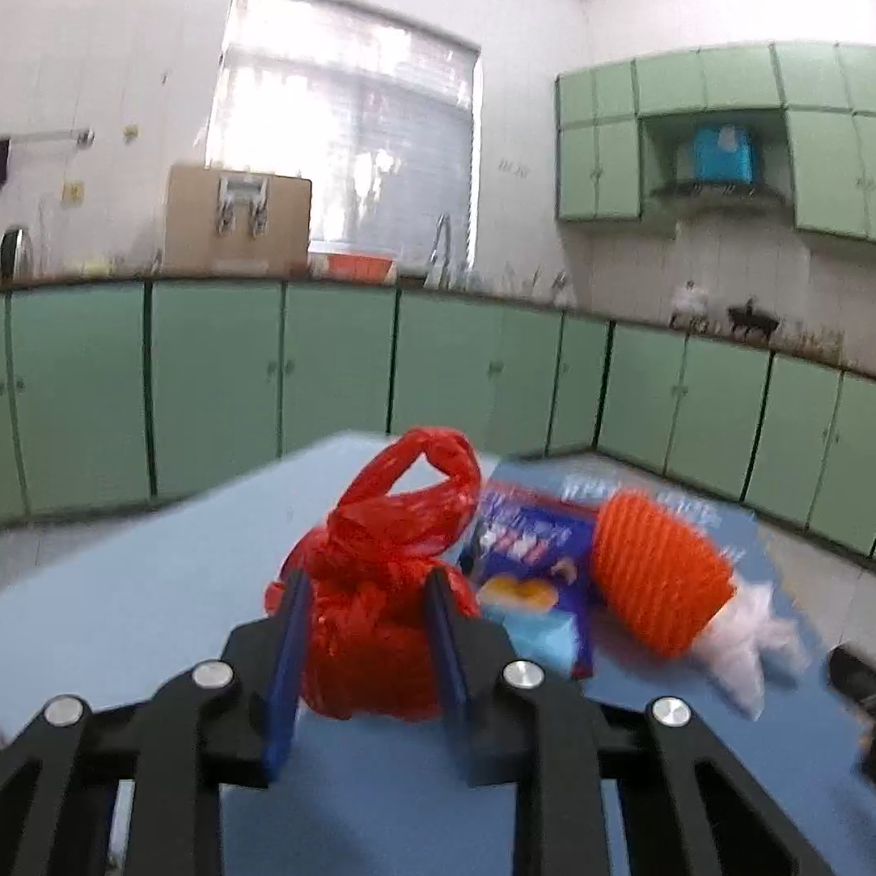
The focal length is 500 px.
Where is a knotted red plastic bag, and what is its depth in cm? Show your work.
Pixel: (371, 558)
Edge pixels: (369, 711), (374, 458)
Size in pixels = √((374 - 369)² + (711 - 458)²) = 253 px
Actual size ≈ 6.7 cm
Depth = focal length · actual size / size in pixels = 500 · 6.7 / 253 = 13.2 cm
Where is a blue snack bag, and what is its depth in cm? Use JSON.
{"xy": [524, 558], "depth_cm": 26.2}
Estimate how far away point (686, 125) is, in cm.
188.4
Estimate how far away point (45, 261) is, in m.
1.498
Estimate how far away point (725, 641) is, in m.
0.224
